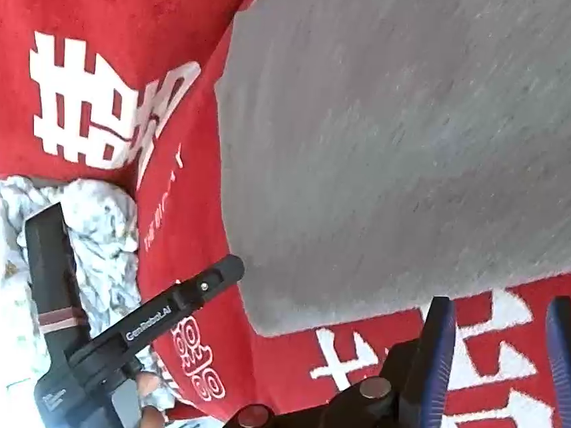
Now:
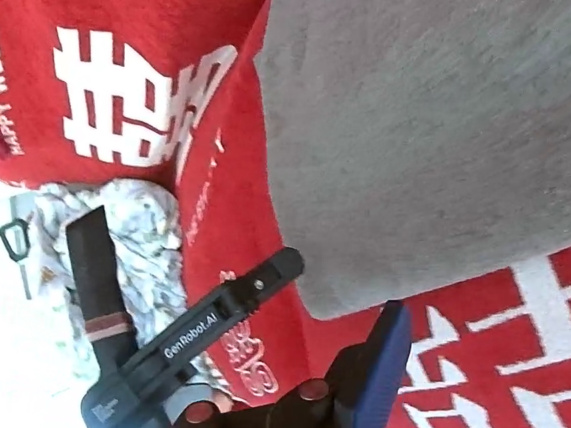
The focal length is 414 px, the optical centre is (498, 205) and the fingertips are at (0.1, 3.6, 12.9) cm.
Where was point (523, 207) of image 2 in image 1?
[423, 262]
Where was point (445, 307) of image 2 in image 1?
[367, 334]
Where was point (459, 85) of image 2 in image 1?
[378, 152]
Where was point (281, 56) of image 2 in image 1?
[237, 93]
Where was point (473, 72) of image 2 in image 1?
[389, 143]
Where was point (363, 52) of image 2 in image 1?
[305, 106]
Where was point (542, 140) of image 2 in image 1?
[441, 207]
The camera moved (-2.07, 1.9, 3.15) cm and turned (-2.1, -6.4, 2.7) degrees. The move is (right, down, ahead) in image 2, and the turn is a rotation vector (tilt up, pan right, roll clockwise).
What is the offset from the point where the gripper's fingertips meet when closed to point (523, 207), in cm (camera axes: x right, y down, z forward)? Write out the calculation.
Match in image 1: (423, 262)
Lens distortion: small
Corrected for the turn = (423, 262) rotated by (2.1, 6.4, -2.7) degrees = (473, 248)
Disparity in x = 473 − 523 = -50 px
Pixels from centre = 473 − 498 = -25 px
Depth = (focal length × move right − pixels from centre × move ahead) ÷ disparity = (414 × (-2.07) − (-25) × 3.15) ÷ (-50) = (-856.98 − (-78.75)) ÷ (-50) = -778.23 ÷ (-50) = 15.6 cm
Right of the camera = (x − centre x) × depth ÷ focal length = (523 − 498) × 15.6 ÷ 414 = 0.9 cm
Down from the camera = (y − centre y) × depth ÷ focal length = (207 − 205) × 15.6 ÷ 414 = 0.1 cm
From the fingertips = (right, down, depth) − fingertips = (0.9, 0.1, 15.6) − (0.1, 3.6, 12.9) = (0.8, -3.5, 2.7) cm
Between the fingers? no
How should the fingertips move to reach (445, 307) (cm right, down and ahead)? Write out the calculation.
Match in image 1: (367, 334)
Lens distortion: too large to triangulate
Depth by eye ≈ 20.0 cm
Right of the camera = (x − centre x) × depth ÷ focal length = (445 − 498) × 20.0 ÷ 414 = -2.6 cm
Down from the camera = (y − centre y) × depth ÷ focal length = (307 − 205) × 20.0 ÷ 414 = 4.9 cm
From the fingertips = (right, down, depth) − fingertips = (-2.6, 4.9, 20.0) − (0.1, 3.6, 12.9) = (-2.7, 1.3, 7.1) cm
Between the fingers? no
